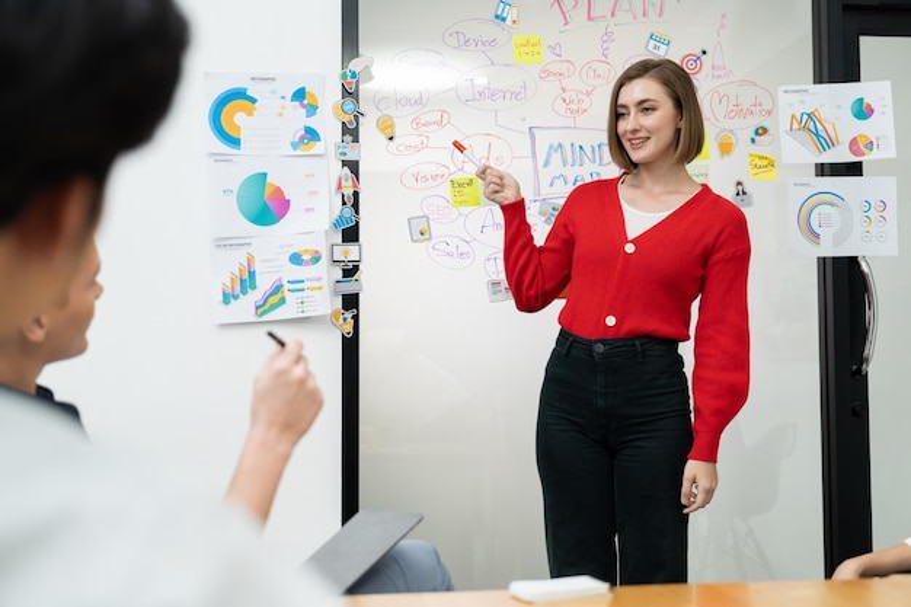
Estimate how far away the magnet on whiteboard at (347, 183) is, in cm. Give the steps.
Endpoints: (347, 166), (343, 205)
Actual span ≈ 10.4 cm
Span in the image = √((347 - 343)² + (205 - 166)²) = 39 px
Focal length ≈ 920 px
Depth = focal length × actual span / span in the image = 920 × 10.4 / 39 = 245.3 cm
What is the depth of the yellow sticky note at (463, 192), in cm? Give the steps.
Endpoints: (449, 192), (481, 192)
Actual span ≈ 9.0 cm
Span in the image = 481 - 449 = 32 px
Depth = focal length × actual span / span in the image = 920 × 9.0 / 32 = 258.8 cm
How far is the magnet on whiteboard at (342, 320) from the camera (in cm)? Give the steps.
Endpoints: (344, 309), (344, 336)
Actual span ≈ 7.4 cm
Span in the image = 336 - 309 = 27 px
Depth = focal length × actual span / span in the image = 920 × 7.4 / 27 = 252.1 cm
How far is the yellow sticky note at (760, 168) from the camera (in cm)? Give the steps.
Endpoints: (747, 166), (776, 166)
Actual span ≈ 8.5 cm
Span in the image = 776 - 747 = 29 px
Depth = focal length × actual span / span in the image = 920 × 8.5 / 29 = 269.7 cm
